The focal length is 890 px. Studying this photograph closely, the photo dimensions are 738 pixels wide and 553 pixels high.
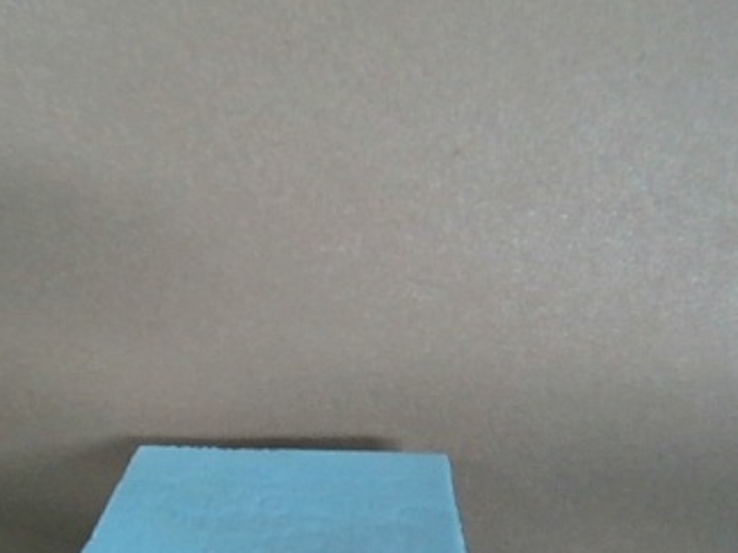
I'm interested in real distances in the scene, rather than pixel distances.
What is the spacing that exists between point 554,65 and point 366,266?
0.179ft

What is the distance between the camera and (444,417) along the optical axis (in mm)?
182

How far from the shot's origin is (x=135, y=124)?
17.0cm

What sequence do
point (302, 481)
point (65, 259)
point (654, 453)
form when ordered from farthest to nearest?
point (654, 453) → point (65, 259) → point (302, 481)

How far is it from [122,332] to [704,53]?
13.0 cm

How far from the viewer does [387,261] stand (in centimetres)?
17.9

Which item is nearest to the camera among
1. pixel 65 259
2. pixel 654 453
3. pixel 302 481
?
pixel 302 481

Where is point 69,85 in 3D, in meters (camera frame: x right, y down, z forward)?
(-0.056, -0.035, 0.168)

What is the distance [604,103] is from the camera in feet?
0.61

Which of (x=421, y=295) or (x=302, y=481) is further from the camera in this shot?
(x=421, y=295)

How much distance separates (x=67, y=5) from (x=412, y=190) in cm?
7.3

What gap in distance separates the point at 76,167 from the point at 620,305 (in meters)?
0.11

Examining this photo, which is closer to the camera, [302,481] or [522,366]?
[302,481]

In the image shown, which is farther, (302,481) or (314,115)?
(314,115)

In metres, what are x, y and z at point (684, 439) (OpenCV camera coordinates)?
(0.068, 0.036, 0.191)

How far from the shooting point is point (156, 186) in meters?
0.17

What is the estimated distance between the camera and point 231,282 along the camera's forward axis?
174 mm

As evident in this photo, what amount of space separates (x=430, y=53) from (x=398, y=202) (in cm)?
2.9

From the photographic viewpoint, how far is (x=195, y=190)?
17.2cm

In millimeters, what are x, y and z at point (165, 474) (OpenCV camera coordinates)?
(-35, 34, 149)

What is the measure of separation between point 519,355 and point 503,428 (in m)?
0.02

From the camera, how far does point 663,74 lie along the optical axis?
18.6 cm

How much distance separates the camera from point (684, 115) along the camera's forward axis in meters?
0.19
